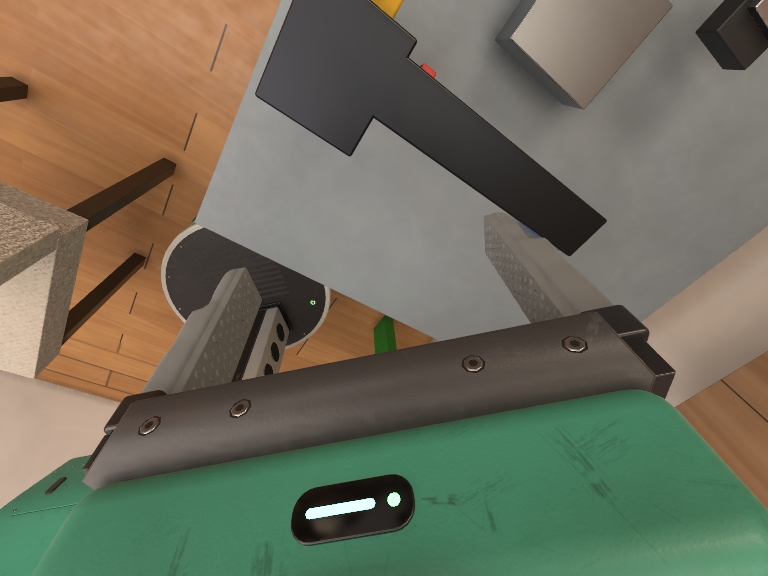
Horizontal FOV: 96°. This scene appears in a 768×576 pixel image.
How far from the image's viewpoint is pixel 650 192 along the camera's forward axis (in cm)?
60.0

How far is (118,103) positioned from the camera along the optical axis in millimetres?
1112

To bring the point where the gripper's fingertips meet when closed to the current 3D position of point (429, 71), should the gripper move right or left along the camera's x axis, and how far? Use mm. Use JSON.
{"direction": "right", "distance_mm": 50}

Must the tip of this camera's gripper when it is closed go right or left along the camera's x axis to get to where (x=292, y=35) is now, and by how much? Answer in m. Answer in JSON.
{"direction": "left", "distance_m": 0.045}

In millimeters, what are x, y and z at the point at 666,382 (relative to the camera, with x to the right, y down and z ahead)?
(63, 21, 77)

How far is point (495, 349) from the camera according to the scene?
7.4 centimetres

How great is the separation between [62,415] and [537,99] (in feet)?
7.73

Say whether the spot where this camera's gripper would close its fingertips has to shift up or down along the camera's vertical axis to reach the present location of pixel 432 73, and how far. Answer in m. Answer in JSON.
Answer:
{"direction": "up", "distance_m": 0.187}

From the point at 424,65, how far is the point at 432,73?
1.0 cm

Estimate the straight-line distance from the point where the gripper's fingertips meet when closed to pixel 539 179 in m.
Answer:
0.17

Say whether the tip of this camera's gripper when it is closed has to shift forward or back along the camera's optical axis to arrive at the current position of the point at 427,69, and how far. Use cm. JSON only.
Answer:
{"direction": "forward", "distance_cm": 15.7}

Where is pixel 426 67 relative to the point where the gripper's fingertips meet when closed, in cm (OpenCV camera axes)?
(4.7, -19.1, 15.7)

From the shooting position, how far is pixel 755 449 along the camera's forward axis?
1.868 feet

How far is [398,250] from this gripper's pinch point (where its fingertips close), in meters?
0.47

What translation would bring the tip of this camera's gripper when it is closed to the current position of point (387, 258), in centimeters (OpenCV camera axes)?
(1.4, -4.1, 47.8)

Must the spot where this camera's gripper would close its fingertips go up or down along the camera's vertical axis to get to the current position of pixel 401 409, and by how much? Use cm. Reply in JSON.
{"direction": "down", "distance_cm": 3.7}

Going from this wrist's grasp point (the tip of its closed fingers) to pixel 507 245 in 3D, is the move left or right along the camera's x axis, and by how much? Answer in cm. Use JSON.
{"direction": "right", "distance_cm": 5.5}

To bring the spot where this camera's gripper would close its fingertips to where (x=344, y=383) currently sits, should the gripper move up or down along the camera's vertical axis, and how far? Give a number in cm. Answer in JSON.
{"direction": "down", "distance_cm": 3.4}

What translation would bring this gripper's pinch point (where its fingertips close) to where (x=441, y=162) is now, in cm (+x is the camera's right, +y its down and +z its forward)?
(4.9, -7.6, 8.2)
